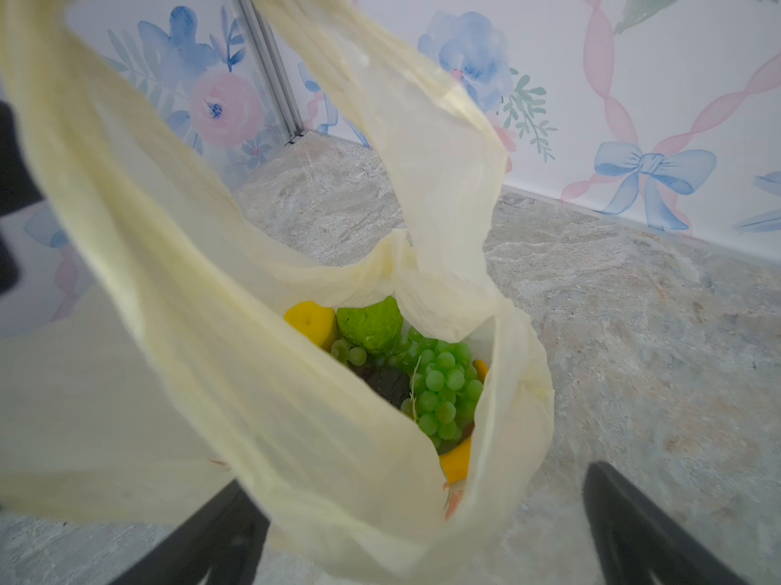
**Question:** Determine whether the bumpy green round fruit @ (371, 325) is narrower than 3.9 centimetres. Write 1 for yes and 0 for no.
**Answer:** 0

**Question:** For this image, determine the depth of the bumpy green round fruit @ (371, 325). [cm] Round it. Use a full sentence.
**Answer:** The photo places the bumpy green round fruit @ (371, 325) at a depth of 35 centimetres.

